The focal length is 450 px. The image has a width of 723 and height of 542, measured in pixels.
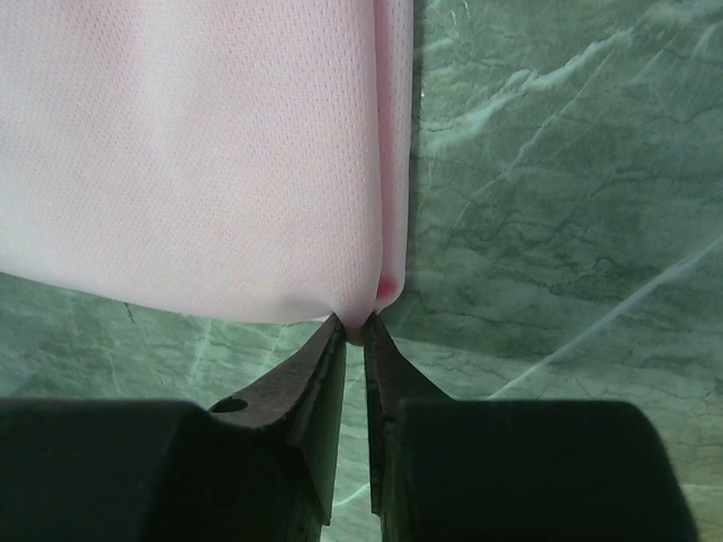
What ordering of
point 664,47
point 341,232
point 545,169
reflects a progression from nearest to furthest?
point 664,47 → point 545,169 → point 341,232

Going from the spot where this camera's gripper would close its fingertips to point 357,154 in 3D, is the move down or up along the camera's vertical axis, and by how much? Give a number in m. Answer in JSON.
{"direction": "up", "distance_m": 0.046}

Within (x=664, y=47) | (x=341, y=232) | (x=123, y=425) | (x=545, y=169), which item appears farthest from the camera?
(x=341, y=232)

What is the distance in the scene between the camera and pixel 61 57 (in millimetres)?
112

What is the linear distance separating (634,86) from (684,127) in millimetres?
13

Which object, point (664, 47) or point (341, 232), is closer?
point (664, 47)

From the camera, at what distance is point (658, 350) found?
11.9 centimetres

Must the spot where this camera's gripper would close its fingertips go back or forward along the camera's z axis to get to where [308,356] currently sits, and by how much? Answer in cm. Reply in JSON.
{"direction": "back", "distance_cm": 4.3}

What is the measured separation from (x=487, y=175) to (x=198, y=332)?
5.77 inches

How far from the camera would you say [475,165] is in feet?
0.343

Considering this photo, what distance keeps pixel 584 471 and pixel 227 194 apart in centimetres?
11.5

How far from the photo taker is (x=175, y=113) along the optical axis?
0.371 ft

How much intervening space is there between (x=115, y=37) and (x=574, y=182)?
11.3 cm

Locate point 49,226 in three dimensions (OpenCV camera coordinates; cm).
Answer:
(-11.1, -1.5, 15.2)

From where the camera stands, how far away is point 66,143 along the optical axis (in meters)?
0.129

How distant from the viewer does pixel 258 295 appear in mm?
147

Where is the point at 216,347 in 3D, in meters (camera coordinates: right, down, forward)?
(-0.069, 0.035, 0.198)

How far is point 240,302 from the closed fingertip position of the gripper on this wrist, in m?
0.040

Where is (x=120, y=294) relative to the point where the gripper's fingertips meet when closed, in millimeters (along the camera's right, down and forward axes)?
(-90, -9, 20)

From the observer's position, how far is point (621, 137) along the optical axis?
0.295ft

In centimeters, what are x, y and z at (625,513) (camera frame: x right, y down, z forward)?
(1.7, 1.6, 2.9)

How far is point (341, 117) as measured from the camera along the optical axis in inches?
3.98

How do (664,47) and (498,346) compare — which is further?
(498,346)

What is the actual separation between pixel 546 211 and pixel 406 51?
4.9cm

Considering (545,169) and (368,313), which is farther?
(368,313)

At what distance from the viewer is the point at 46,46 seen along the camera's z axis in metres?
0.111
